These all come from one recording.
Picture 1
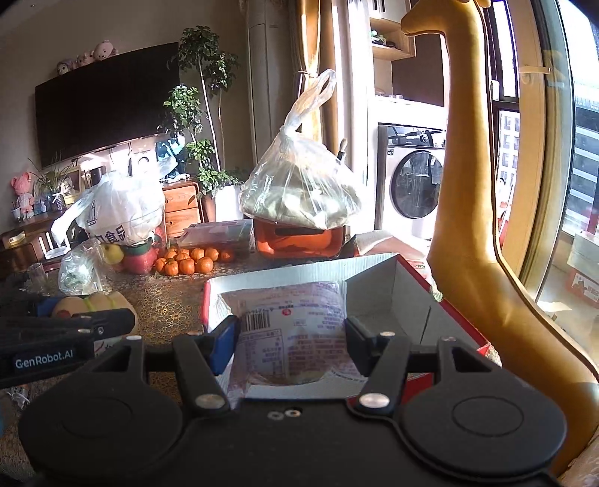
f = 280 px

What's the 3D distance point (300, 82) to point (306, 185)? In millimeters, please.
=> 1148 mm.
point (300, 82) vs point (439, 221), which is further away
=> Point (300, 82).
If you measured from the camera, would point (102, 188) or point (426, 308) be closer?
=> Point (426, 308).
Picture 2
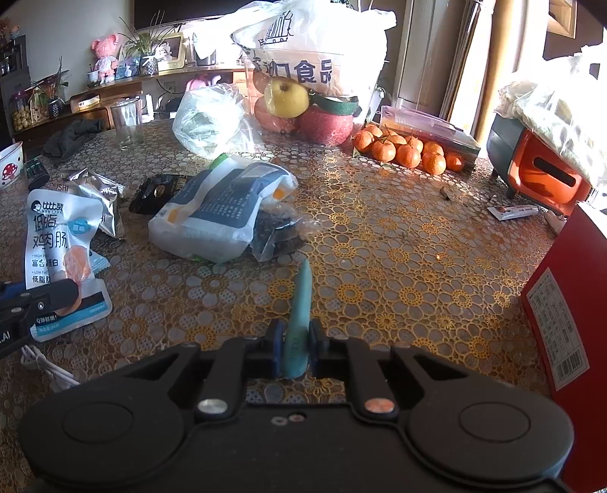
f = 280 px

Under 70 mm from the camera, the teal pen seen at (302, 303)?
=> No.
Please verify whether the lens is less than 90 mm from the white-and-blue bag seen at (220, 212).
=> No.
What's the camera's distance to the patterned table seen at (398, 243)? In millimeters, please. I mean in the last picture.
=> 246 mm.
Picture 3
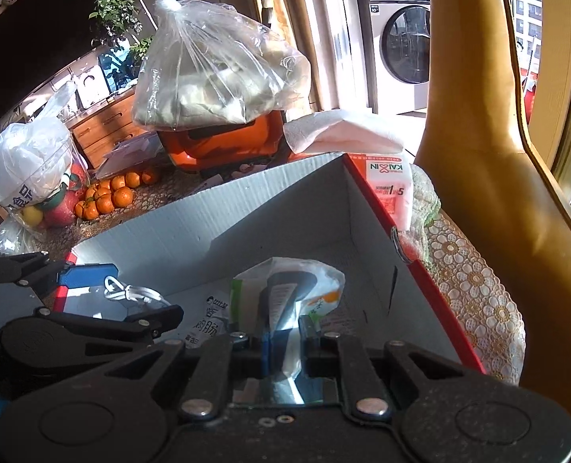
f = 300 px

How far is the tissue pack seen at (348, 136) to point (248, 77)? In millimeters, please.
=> 145 mm.
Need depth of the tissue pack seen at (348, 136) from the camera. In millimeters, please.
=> 275 mm.
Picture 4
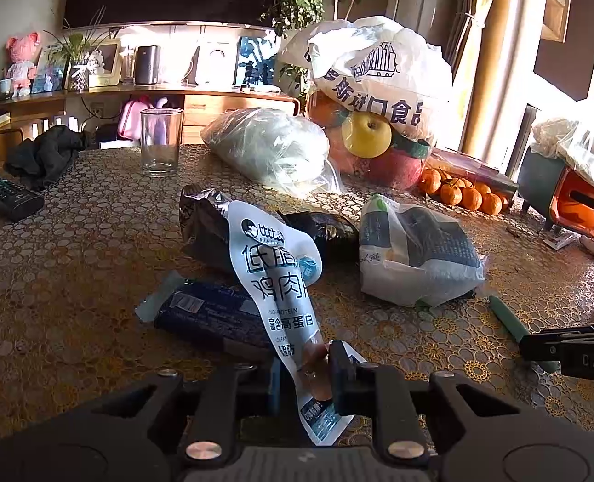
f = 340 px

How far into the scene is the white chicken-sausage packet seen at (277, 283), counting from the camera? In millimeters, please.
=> 144 mm.
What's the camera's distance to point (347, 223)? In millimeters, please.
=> 280 mm.
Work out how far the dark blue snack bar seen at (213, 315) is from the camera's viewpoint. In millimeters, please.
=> 181 mm.
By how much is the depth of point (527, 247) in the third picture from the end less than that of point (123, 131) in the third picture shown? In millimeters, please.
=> 1144 mm.
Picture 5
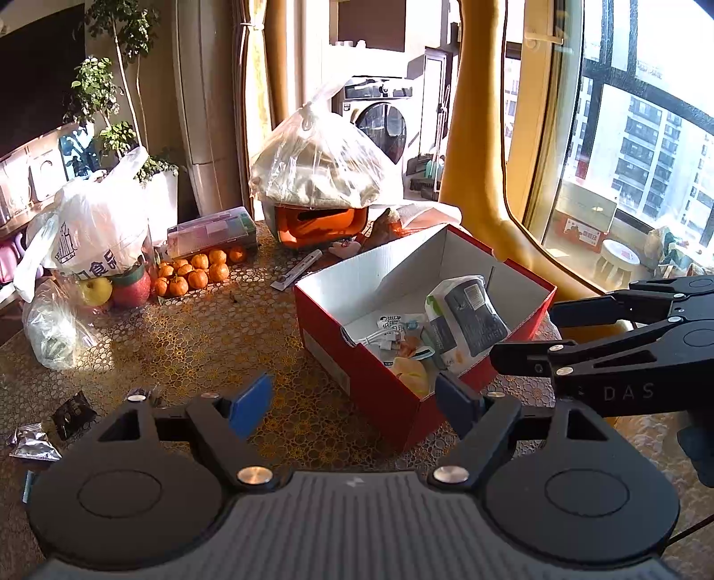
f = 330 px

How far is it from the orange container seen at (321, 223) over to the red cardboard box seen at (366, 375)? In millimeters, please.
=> 368 mm.
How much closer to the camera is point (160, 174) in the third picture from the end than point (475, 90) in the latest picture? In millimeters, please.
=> 91 mm.
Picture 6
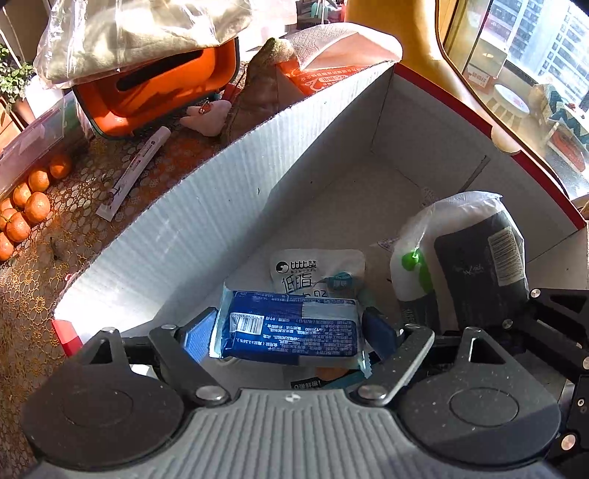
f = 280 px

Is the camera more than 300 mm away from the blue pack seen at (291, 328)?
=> No.
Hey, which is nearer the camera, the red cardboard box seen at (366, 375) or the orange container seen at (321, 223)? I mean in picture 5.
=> The red cardboard box.
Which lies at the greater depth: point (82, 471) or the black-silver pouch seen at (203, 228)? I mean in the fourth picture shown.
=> The black-silver pouch seen at (203, 228).
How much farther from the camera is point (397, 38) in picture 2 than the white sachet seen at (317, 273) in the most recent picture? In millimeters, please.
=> 945 mm.
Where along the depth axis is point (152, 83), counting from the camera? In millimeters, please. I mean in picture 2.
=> 1381 mm.
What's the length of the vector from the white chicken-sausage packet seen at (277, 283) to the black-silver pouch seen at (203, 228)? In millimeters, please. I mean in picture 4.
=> 75 mm.
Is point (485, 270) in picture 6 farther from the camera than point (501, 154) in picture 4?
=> No.
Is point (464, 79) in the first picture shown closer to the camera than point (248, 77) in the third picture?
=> No.
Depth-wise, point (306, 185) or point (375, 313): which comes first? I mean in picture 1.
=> Point (375, 313).
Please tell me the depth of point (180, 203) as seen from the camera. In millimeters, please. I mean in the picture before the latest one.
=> 1640 mm.
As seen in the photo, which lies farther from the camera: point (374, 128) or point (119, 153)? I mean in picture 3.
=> Point (119, 153).
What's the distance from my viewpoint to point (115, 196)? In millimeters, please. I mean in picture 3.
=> 451 mm.
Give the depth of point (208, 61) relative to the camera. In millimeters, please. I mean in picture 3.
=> 309 mm.
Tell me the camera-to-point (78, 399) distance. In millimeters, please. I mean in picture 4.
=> 129 mm.
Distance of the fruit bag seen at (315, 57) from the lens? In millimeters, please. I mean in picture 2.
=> 281 mm.
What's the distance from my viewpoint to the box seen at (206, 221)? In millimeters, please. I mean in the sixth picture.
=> 143 mm.
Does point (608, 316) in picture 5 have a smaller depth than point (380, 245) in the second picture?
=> Yes.
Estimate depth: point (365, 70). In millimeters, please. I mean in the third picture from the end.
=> 372 mm.
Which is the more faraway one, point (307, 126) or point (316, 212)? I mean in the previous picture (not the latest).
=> Point (316, 212).
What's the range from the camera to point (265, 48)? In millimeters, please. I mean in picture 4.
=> 1627 mm.
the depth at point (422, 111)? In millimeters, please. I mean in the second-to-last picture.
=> 2090 mm.
